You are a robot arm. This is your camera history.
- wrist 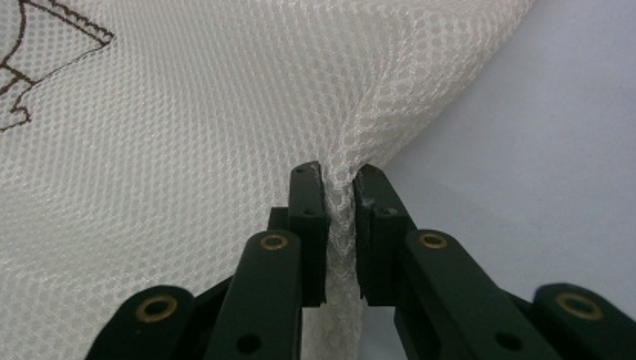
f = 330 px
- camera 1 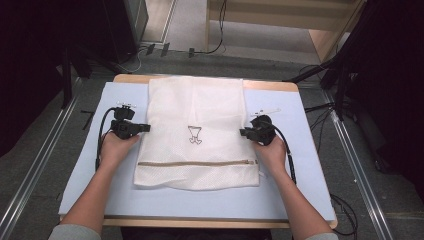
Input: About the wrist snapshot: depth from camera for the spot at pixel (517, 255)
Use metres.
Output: Approximately 0.110 m.
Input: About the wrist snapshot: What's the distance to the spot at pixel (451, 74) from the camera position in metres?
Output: Approximately 0.103 m.
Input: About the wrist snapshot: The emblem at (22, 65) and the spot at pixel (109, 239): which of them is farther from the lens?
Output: That's the emblem at (22, 65).
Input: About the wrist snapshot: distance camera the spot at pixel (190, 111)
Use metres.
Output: Maybe 0.135 m.
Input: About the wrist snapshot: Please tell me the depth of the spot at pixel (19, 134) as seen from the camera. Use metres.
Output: 0.148 m.
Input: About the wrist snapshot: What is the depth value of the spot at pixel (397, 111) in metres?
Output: The camera is 0.101 m from the spot at pixel (397, 111).
